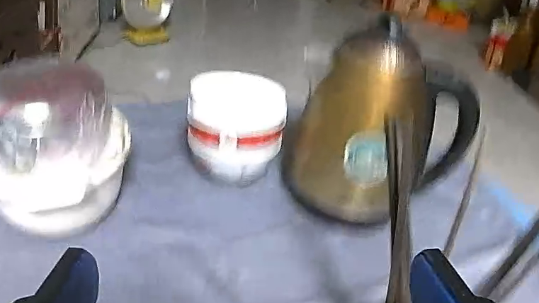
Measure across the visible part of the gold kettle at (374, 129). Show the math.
Real span ≈ 20.9 cm
Opposite edges: (305, 205), (432, 66)
Apparent span = √((432 - 305)² + (205 - 66)²) = 188 px
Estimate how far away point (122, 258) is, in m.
0.415
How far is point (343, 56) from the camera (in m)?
0.436
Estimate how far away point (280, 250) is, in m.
0.449
